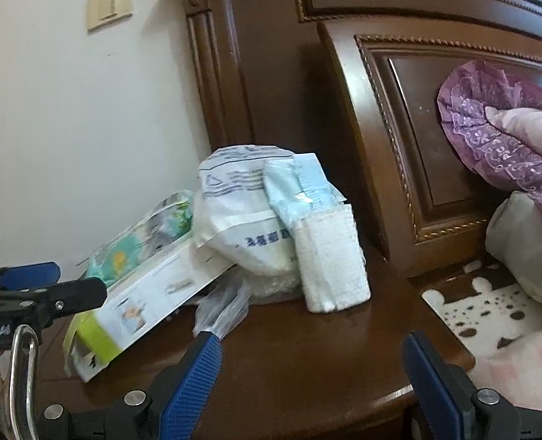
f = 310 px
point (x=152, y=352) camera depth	23.3 centimetres
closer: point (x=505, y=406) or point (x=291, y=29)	point (x=505, y=406)
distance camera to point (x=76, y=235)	50.9 centimetres
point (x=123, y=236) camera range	34.3 centimetres
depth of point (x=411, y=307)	21.1 centimetres
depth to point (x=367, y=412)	14.2 centimetres
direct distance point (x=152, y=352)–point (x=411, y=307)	21.8 centimetres
